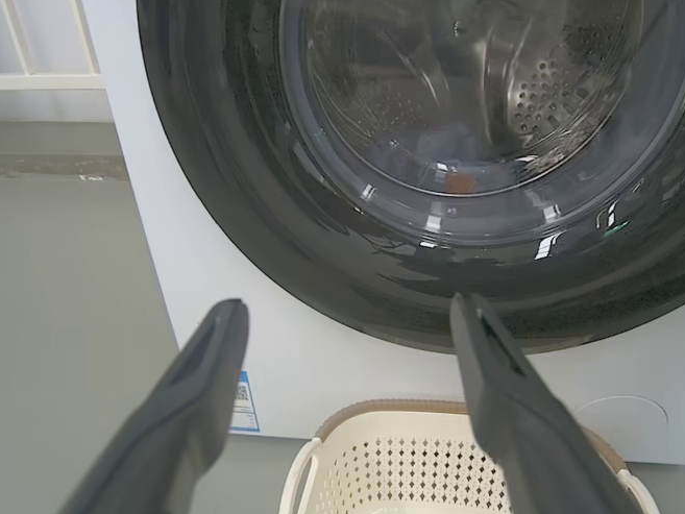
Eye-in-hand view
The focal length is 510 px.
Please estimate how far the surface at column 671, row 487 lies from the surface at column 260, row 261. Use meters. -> 0.502 meters
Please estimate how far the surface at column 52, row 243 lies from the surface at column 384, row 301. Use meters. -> 0.893 meters
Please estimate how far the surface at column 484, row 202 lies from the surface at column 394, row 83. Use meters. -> 0.124 meters
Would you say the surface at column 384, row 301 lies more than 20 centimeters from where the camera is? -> Yes
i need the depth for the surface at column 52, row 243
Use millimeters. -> 1057 millimeters
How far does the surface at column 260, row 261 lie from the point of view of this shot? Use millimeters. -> 427 millimeters
